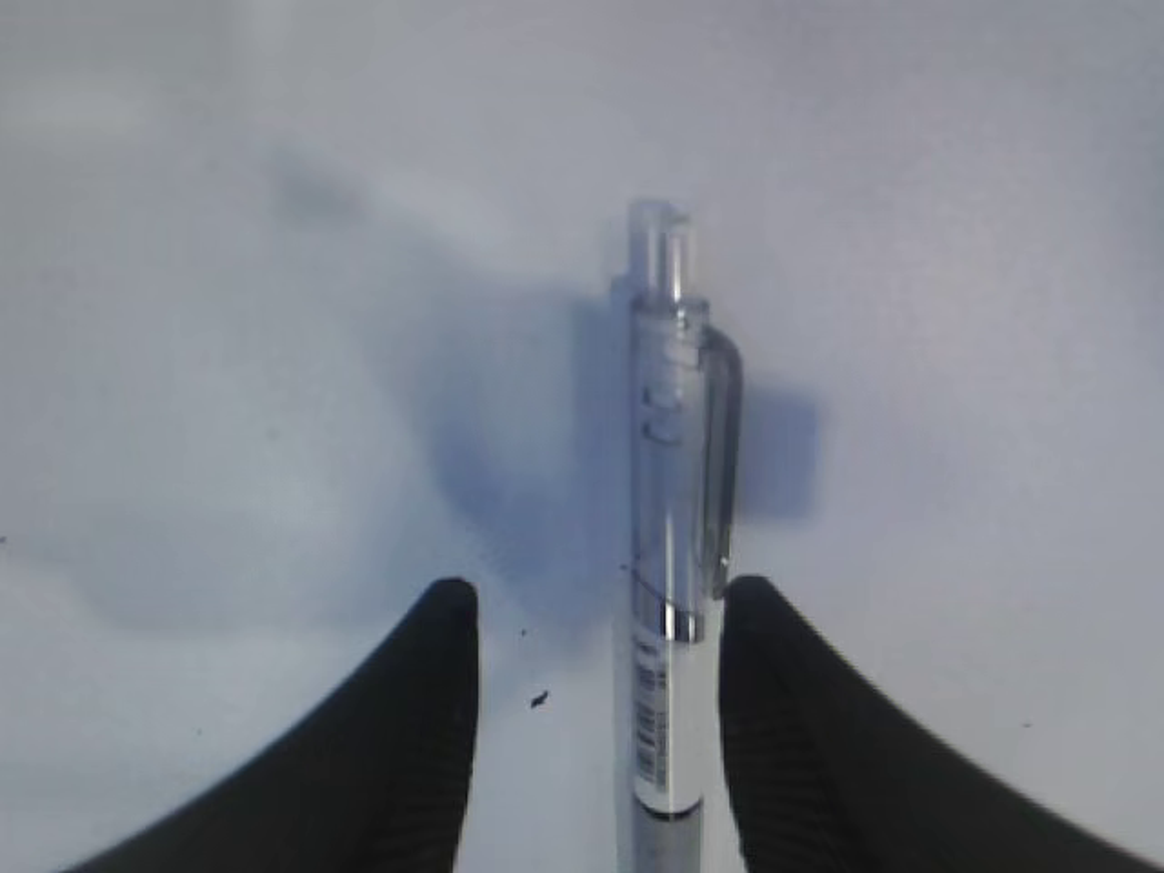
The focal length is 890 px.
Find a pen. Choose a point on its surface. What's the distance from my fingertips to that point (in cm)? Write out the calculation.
Where the fingertips would meet: at (599, 642), depth ≈ 12.0 cm
Pen: at (684, 364), depth ≈ 11.7 cm
Forward = object depth - fingertip depth = 11.7 - 12.0 = -0.3 cm
Right of the fingertips ≈ 1.1 cm
Down from the fingertips ≈ -3.7 cm
Distance = √(forward² + right² + down²) = √((-0.3)² + 1.1² + (-3.7)²) = 3.9 cm
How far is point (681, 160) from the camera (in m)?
0.115
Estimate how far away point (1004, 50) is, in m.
0.111
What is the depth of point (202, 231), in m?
0.119
